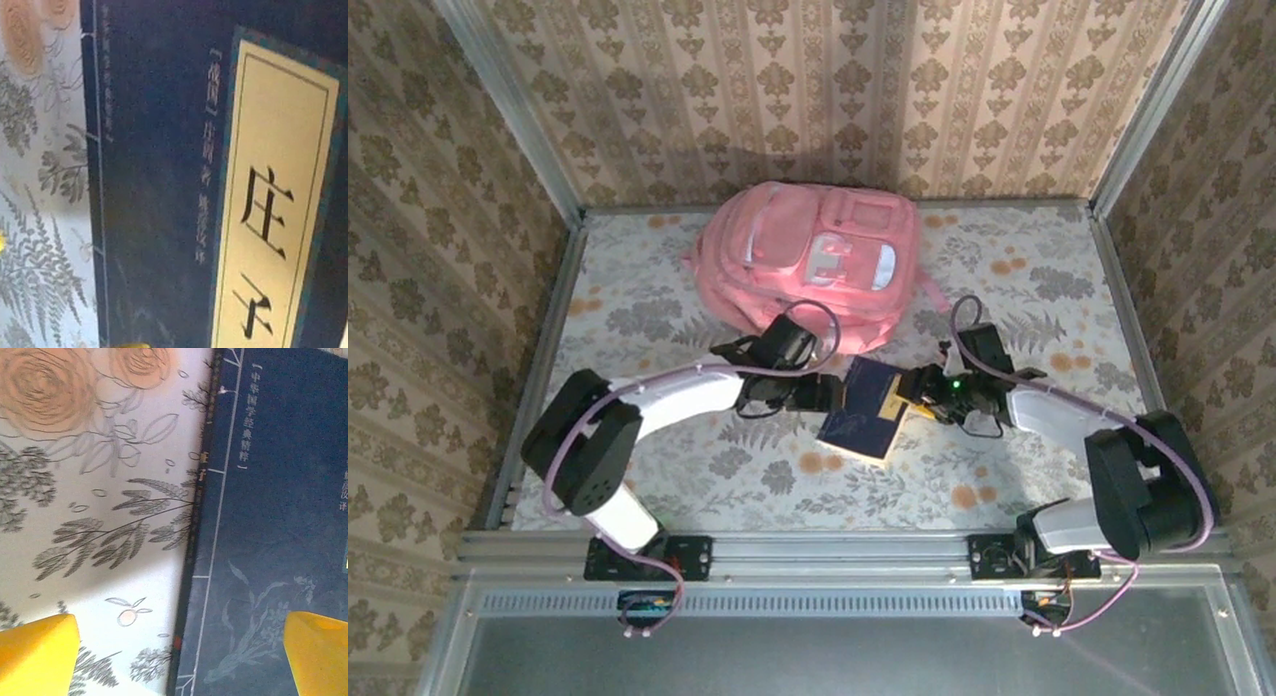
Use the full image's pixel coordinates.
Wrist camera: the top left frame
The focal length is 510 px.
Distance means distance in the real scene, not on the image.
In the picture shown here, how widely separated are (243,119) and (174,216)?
0.153 ft

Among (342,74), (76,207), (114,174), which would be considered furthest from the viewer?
(76,207)

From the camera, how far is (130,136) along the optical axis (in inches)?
6.23

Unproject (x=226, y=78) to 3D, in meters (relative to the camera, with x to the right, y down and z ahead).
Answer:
(0.011, -0.020, 0.107)

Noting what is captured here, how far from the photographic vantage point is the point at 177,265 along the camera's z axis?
0.481 ft

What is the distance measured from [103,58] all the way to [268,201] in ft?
0.282

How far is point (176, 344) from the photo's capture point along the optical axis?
159 millimetres

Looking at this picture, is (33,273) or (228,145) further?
(33,273)

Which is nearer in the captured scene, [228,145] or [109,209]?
[228,145]

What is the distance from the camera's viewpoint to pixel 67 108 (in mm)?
219

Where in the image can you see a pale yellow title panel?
(271, 238)

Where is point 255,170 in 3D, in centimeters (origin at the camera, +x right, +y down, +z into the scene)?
(1.7, -0.1, 10.4)

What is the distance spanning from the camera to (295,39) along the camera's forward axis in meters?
0.087

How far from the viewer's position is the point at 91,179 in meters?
0.198

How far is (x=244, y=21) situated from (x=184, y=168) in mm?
45

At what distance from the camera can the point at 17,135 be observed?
0.270 m

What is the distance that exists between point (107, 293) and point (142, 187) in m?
0.071

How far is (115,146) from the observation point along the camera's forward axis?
17.1 cm
